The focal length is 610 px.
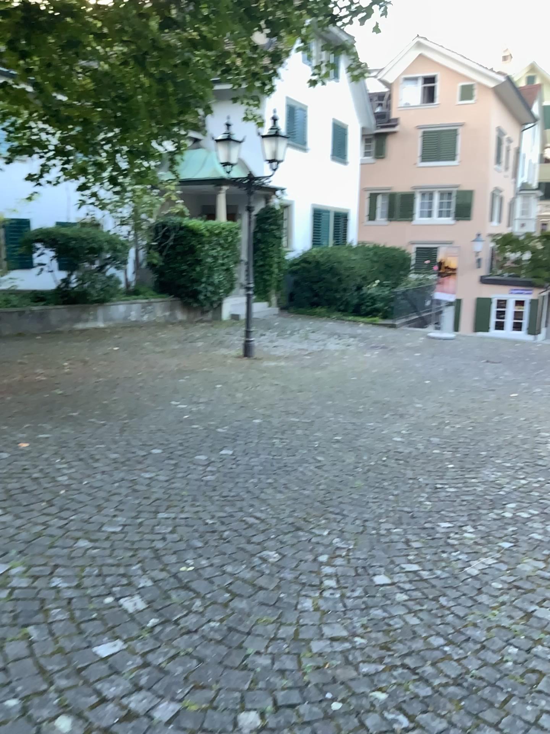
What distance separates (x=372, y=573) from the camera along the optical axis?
9.44 feet

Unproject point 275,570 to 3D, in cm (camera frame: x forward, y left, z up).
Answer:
(287, -1, -99)

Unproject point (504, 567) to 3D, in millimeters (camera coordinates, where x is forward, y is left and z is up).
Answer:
(3006, -1129, -1022)

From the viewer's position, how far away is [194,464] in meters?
4.42

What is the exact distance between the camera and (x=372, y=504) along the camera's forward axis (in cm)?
384

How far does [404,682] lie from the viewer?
209 cm

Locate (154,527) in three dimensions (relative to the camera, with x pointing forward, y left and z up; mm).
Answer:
(3264, 634, -897)

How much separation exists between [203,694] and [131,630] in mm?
443

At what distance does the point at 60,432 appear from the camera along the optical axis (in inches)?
193

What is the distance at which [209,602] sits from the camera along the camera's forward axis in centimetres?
255

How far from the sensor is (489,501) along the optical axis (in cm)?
396

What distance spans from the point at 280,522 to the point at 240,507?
0.31m

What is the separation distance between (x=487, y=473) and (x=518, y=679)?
8.35ft

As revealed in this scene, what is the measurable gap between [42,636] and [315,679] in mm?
1000

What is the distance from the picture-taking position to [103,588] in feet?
8.54

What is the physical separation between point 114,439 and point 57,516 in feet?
5.08

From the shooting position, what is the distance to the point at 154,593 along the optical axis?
2.59m
